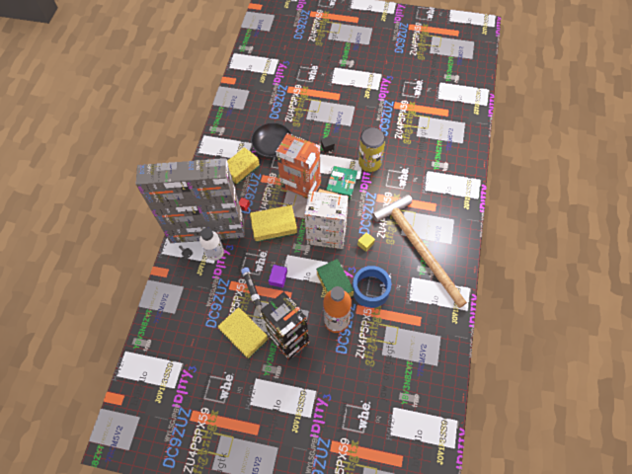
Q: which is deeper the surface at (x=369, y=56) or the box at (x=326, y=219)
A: surface at (x=369, y=56)
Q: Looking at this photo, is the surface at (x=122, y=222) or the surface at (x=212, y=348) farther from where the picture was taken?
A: surface at (x=122, y=222)
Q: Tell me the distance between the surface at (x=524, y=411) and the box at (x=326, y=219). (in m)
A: 1.13
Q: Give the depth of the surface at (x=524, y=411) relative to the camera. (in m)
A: 1.95
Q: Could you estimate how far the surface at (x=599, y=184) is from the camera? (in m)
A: 2.35
